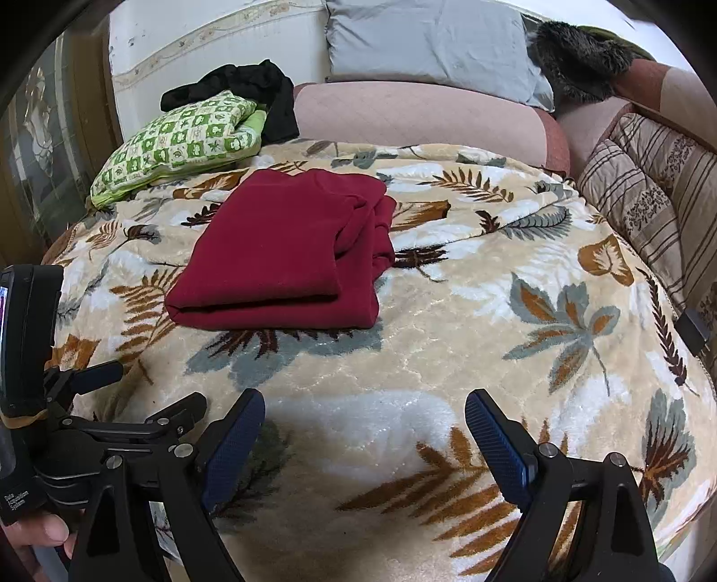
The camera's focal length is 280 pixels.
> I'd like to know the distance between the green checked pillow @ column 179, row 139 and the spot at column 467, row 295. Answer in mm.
around 651 millimeters
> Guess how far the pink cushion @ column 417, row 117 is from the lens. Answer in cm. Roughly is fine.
around 49 centimeters
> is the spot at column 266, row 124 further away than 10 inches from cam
yes
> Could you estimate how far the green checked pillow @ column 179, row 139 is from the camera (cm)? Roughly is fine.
around 42 centimeters
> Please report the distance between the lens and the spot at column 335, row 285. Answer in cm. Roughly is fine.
around 19 centimeters
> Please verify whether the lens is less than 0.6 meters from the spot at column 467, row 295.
yes
